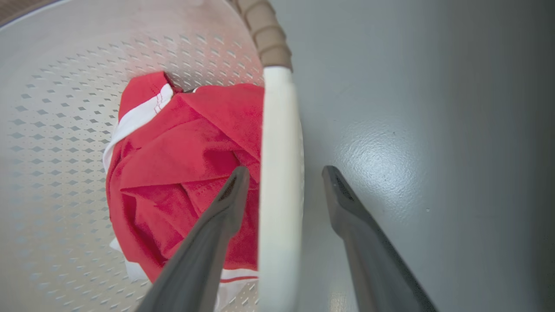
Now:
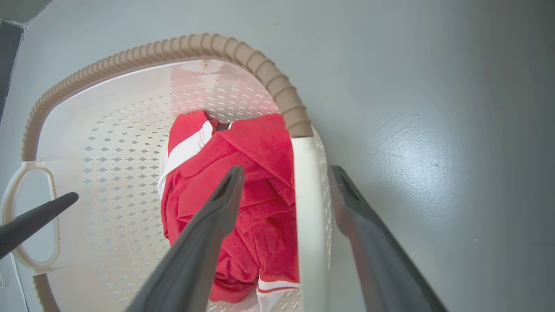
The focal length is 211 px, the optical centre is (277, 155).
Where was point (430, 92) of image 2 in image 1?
[411, 75]
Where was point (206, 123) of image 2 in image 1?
[166, 86]
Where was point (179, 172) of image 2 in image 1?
[129, 142]
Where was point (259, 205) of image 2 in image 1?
[222, 180]
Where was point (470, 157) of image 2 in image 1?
[445, 143]
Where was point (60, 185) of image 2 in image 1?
out of view
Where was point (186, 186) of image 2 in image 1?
[137, 159]
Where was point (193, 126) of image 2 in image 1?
[150, 90]
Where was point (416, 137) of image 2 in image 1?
[393, 121]
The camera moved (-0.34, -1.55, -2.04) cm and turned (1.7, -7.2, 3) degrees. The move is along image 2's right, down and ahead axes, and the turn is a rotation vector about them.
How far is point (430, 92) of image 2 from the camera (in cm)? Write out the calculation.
Same point in image 1: (411, 75)
Lens distortion: small
Without the rotation = (411, 75) rotated by (-1.7, 7.2, -3) degrees = (445, 67)
Shift in y = 67 - 92 = -25 px
Pixels from centre = 67 - 155 = -88 px
Depth = (focal length * move down - pixels from centre * move ahead) / shift = (211 * (-1.55) - (-88) * (-2.04)) / (-25) = (-327.05 - 179.52) / (-25) = -506.57 / (-25) = 20.3 cm
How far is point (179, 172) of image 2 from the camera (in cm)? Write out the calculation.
Same point in image 1: (129, 142)
Lens distortion: small
Without the rotation = (129, 142) rotated by (-1.7, 7.2, -3) degrees = (165, 156)
Shift in y = 156 - 172 = -16 px
Pixels from centre = 156 - 155 = 1 px
Depth = (focal length * move down - pixels from centre * move ahead) / shift = (211 * (-1.55) - 1 * (-2.04)) / (-16) = (-327.05 - (-2.04)) / (-16) = -325.01 / (-16) = 20.3 cm
